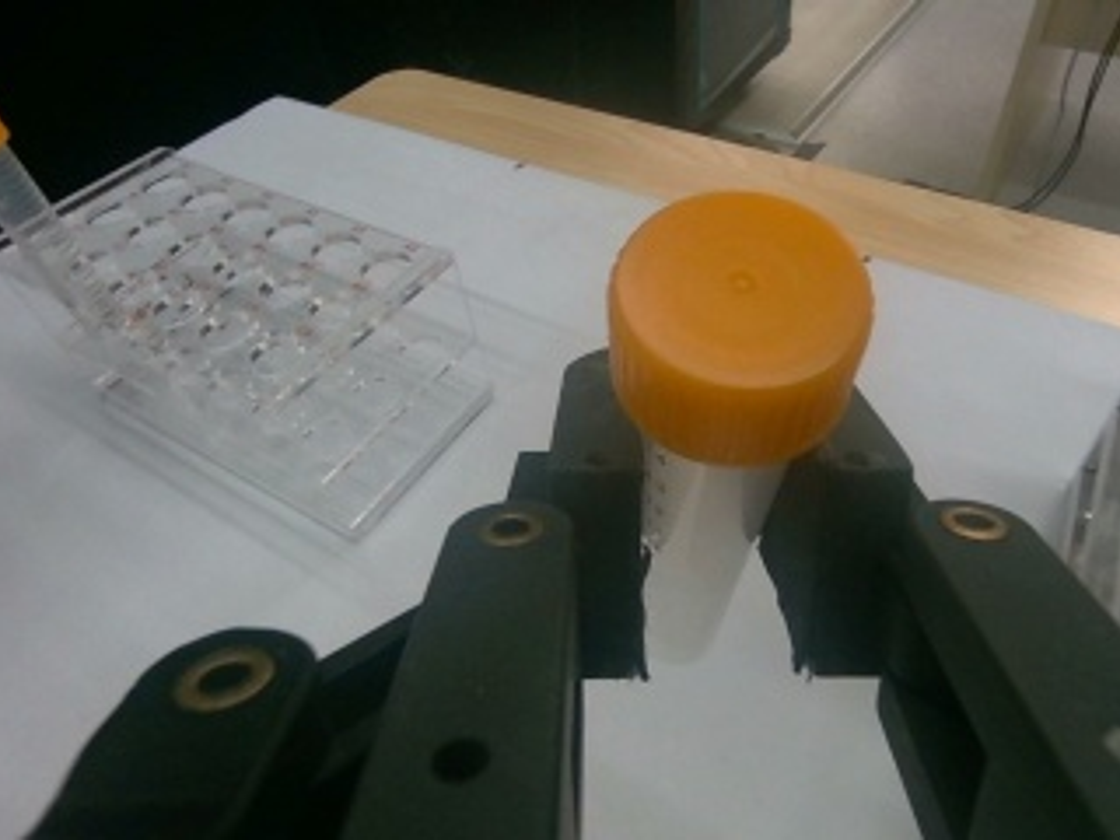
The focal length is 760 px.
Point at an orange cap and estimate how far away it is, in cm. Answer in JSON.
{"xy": [740, 288], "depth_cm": 6.0}
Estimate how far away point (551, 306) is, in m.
0.34
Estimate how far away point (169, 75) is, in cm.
104.4
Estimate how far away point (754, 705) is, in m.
0.22
